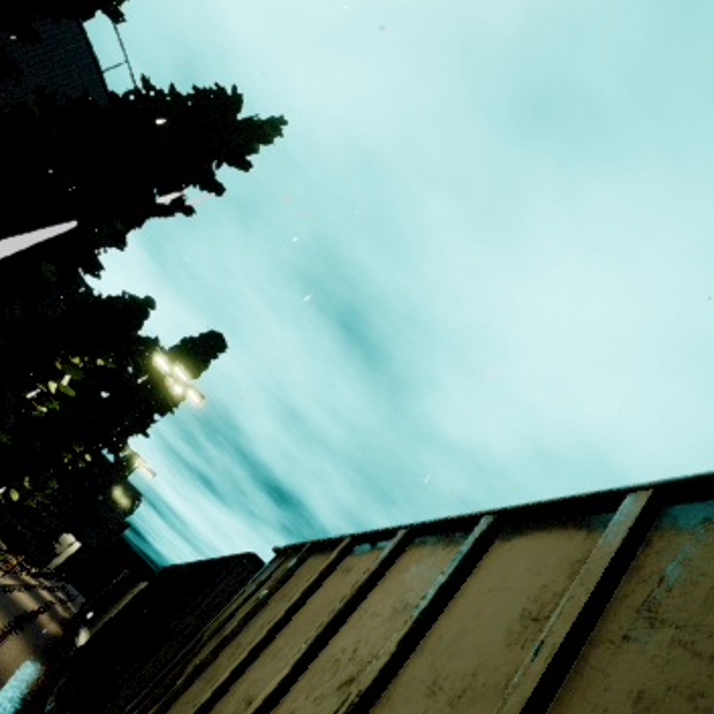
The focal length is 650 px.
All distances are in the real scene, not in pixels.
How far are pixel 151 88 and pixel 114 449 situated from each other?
39.1m

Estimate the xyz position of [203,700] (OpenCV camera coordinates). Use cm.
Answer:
(-104, 246, 484)

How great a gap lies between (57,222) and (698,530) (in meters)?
17.1

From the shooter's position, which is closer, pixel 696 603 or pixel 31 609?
pixel 696 603

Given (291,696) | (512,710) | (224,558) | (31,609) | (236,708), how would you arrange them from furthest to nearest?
(31,609) > (224,558) > (236,708) > (291,696) > (512,710)

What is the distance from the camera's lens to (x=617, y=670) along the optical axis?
1911 millimetres

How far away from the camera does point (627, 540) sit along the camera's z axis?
231cm

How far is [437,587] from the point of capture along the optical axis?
10.8 feet

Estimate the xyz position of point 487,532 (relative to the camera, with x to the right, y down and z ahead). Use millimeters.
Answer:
(721, 945, 3407)

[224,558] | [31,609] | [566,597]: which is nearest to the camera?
[566,597]

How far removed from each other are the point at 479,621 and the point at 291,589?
3476 millimetres

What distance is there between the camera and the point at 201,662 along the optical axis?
594cm

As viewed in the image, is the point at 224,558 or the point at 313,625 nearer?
the point at 313,625

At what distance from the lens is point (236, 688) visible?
4.78 meters

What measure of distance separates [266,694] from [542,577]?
206 cm

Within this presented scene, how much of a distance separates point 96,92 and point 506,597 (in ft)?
84.7

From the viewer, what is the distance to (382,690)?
2.99 m

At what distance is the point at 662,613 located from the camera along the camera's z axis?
1.95 meters

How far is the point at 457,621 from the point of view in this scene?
299cm

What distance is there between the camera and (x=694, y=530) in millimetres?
2152

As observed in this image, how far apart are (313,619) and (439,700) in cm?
230

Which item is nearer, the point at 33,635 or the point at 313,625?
the point at 313,625

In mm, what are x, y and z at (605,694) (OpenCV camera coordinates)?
(757, 1022, 1871)
